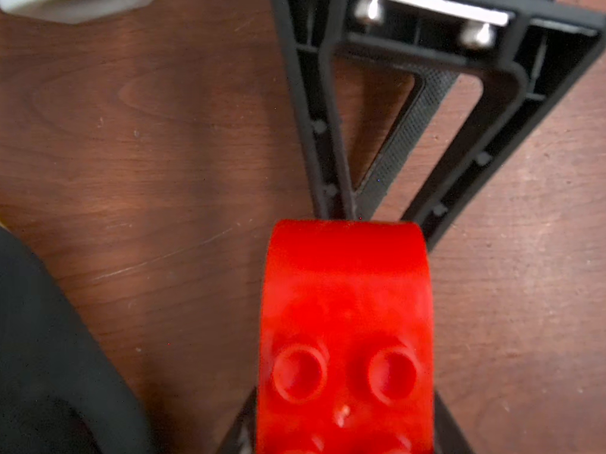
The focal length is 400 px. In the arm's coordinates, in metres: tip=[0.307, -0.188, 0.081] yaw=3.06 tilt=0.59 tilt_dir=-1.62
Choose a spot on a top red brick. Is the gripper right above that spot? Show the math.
Top red brick: pixel (343, 325)
Going straight down, the gripper lands at: (346, 394)
Error right in the image ≈ 0.000 m
Error up in the image ≈ 0.020 m
Image right, in the arm's axes = (cos(yaw), sin(yaw)) = (cos(3.06), sin(3.06)) = (-0.997, 0.082)
Image up, in the arm's axes = (-sin(yaw), cos(yaw)) = (-0.082, -0.997)
Move = error right × image right + error up × image up = 0.000 × (-0.997, 0.082) + 0.020 × (-0.082, -0.997) = (-0.002, -0.020) m
Target = tip + move = (0.307, -0.188) + (-0.002, -0.020) = (0.305, -0.208) m
Distance to move = √((-0.002)² + (-0.020)²) = 0.02010 m
Lined up (within 0.02 m)? 0.02010 ≥ 0.02, so no
